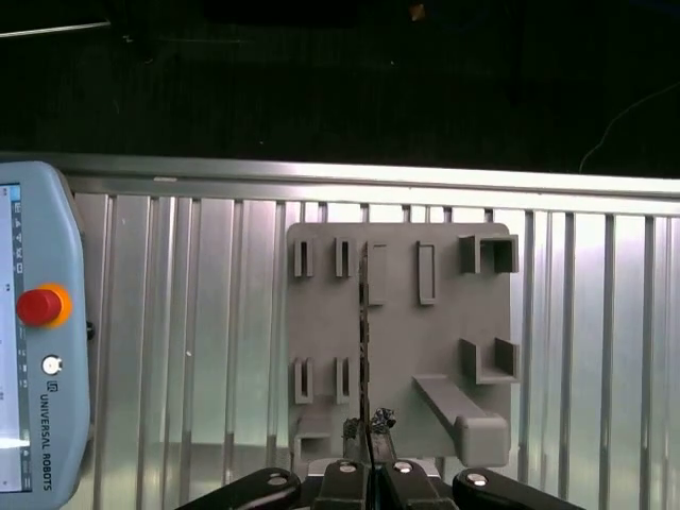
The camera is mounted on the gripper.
**From this vantage point, how far off is the grey fixture located at column 409, row 319?**
Around 390 mm.

**Is the surface at column 350, row 235 set back farther from the camera than the surface at column 652, row 157? (Y/N)**
N.

**What's the camera's distance to the surface at column 570, row 197?**
Around 406 mm.

**How far off is the surface at column 329, row 44 from whoever took this picture?**
Around 1184 mm.

**Say the depth of the surface at column 323, row 364.**
Around 387 mm.

**Estimate the camera's range to the surface at column 290, row 249.**
Around 388 mm.

**More than 190 mm between the camera and the surface at column 262, row 380? (Y/N)**
Y.

